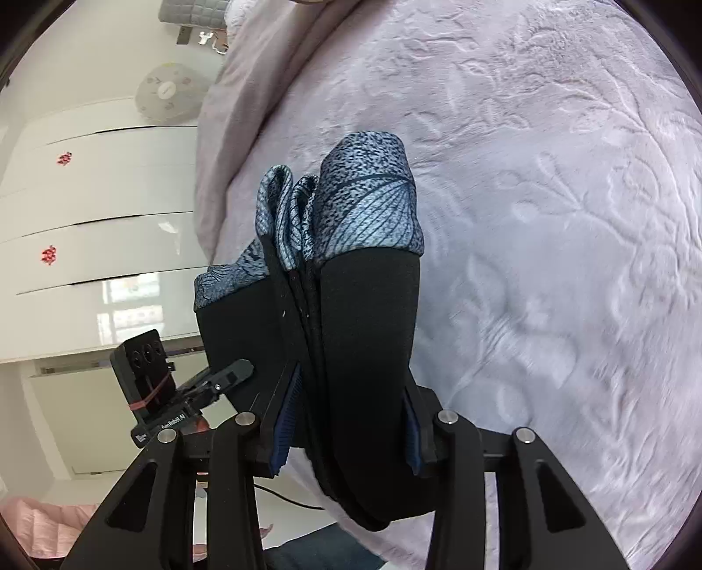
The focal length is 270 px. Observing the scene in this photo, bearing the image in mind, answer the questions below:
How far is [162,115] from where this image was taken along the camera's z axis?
3.897ft

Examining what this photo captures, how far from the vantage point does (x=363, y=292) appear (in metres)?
0.089

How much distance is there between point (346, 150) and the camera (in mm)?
95

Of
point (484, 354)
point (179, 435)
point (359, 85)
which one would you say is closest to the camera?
point (179, 435)

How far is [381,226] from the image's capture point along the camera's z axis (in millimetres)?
89

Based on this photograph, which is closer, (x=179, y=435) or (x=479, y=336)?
(x=179, y=435)

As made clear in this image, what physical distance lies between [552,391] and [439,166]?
148mm

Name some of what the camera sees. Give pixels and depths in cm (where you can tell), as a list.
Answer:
- fan [166, 93]
- pants [365, 343]: 9.1 cm

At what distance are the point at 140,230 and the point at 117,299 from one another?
435mm

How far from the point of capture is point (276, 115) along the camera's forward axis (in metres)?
0.325

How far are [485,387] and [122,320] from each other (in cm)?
177.5

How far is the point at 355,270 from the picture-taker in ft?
0.294

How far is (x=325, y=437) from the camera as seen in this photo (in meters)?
0.108

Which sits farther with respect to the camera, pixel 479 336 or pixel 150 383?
pixel 150 383

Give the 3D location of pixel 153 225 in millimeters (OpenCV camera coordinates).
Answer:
(-1171, -432, 1299)

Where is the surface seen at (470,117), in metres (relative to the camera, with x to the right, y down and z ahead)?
(0.076, -0.109, 0.125)

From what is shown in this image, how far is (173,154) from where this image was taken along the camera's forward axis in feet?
4.364

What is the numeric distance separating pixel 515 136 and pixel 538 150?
0.052ft
